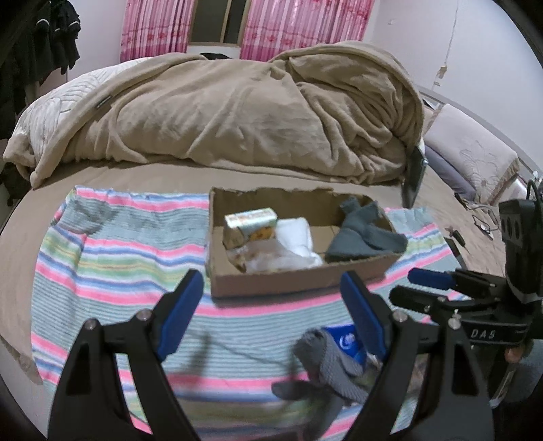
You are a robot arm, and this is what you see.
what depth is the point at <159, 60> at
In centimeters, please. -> about 39.7 centimeters
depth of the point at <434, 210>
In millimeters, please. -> about 578 millimeters
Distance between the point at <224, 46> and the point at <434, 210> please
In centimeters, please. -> about 281.7 centimeters
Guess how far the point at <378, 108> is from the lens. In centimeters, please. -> about 44.4 centimeters
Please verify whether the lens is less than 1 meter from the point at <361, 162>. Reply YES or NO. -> YES
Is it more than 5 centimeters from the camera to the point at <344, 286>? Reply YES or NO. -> YES
